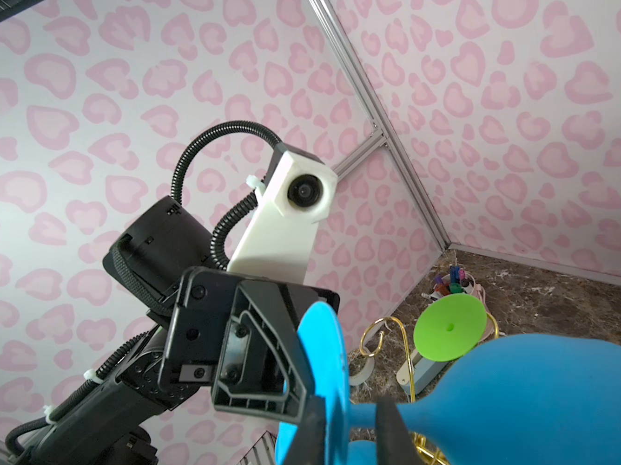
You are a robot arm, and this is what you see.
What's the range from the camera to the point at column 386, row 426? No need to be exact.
8 cm
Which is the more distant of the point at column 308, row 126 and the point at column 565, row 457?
The point at column 308, row 126
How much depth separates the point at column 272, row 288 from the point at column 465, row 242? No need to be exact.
71 cm
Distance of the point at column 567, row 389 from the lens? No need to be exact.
11 cm
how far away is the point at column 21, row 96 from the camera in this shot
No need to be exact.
61 cm
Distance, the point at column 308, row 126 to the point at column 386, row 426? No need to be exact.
77 cm
